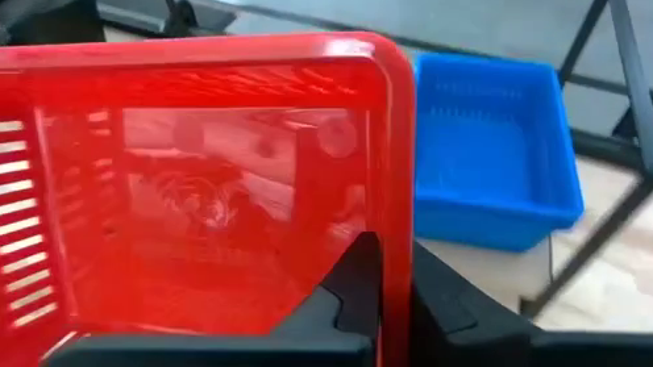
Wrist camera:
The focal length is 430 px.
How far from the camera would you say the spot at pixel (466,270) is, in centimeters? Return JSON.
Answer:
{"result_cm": 31.0}
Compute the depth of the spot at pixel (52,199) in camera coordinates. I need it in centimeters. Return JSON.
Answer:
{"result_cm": 20.0}
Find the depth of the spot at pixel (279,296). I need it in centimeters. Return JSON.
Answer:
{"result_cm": 17.7}
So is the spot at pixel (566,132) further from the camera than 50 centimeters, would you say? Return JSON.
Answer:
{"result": false}
